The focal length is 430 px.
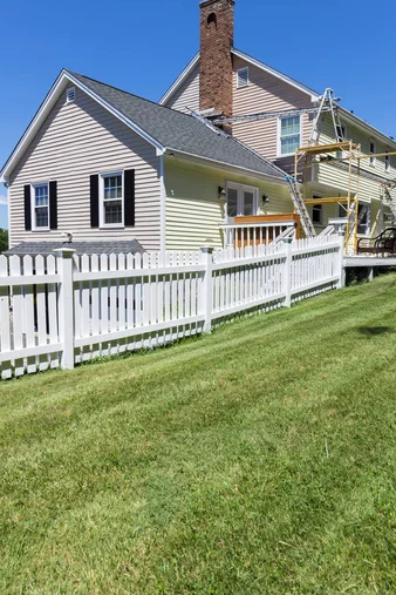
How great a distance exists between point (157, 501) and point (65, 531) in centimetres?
51

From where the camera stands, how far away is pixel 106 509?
2.45m

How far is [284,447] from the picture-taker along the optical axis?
300 cm

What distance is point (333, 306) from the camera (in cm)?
901

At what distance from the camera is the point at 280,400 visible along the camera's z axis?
385cm

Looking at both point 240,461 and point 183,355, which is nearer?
point 240,461

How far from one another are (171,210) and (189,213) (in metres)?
0.81

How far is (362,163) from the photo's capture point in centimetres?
2192

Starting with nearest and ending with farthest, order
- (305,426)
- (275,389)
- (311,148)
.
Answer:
(305,426) < (275,389) < (311,148)

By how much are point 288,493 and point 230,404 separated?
141 centimetres

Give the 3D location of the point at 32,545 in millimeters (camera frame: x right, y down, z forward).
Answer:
(-832, 1241, 2214)

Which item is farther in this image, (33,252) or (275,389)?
(33,252)

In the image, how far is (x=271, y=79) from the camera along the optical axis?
18.0 meters

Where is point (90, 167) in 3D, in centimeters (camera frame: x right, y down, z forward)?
(-353, -429, 1432)

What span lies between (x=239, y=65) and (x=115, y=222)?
1036 centimetres

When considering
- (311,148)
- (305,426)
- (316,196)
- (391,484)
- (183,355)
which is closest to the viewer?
(391,484)

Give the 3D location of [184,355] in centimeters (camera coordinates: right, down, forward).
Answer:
(-19, 81, 613)

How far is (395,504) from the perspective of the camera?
232 centimetres

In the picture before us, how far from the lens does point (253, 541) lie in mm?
2125

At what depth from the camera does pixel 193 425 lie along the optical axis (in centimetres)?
348

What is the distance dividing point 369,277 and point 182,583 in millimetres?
13047

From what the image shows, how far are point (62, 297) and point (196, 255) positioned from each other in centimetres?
268
